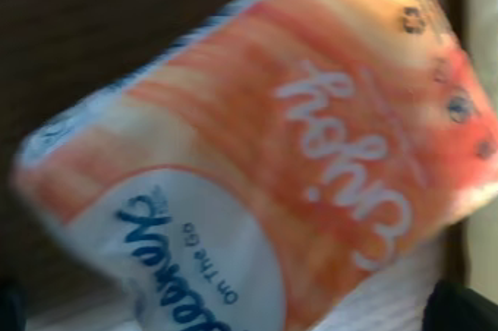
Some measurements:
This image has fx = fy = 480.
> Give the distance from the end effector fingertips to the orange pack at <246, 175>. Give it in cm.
From the end effector fingertips to the orange pack at <246, 175> it is 3.6 centimetres.
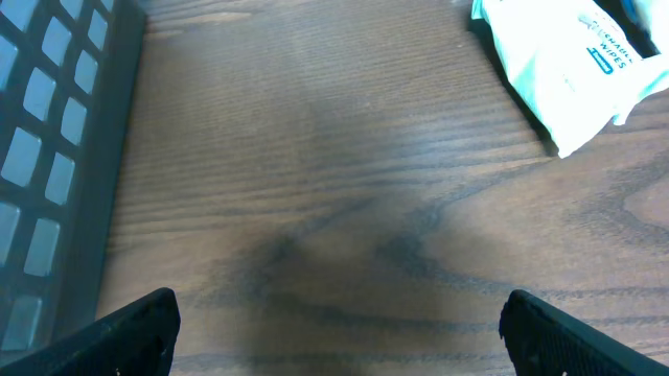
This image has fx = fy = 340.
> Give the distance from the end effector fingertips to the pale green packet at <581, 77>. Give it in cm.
From the end effector fingertips to the pale green packet at <581, 77> it is 18.7 centimetres.
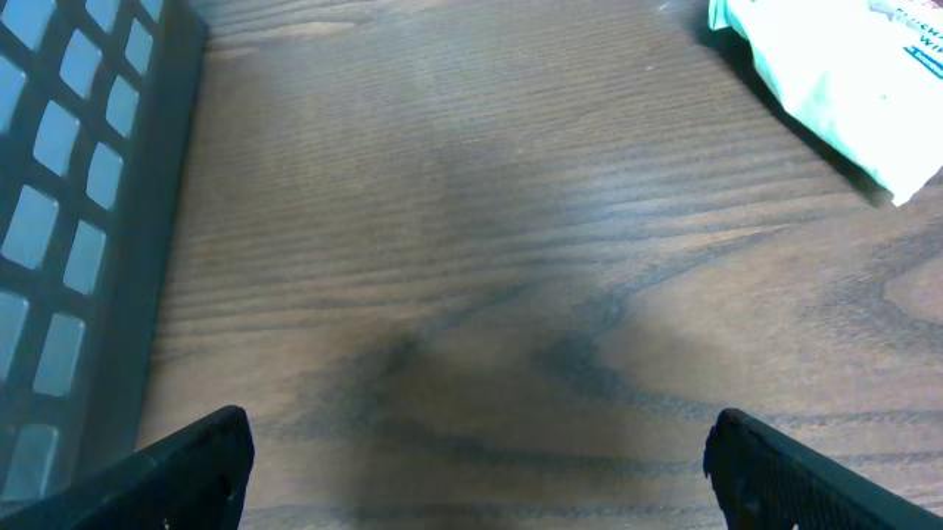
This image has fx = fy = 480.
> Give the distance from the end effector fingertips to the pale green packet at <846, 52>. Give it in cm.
From the end effector fingertips to the pale green packet at <846, 52> it is 20.2 centimetres.
